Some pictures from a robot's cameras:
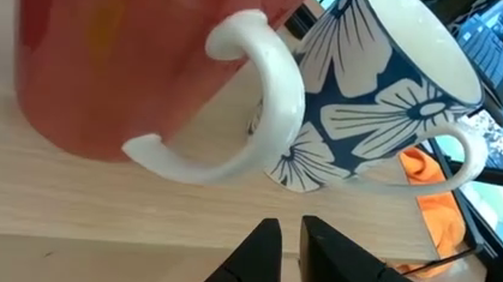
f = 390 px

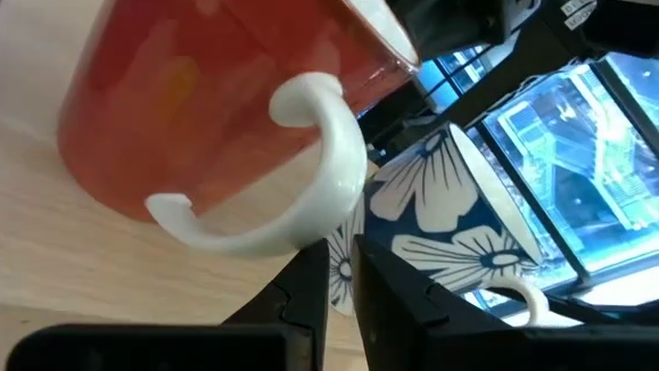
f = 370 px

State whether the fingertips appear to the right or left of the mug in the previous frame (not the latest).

right

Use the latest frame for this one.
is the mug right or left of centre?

left

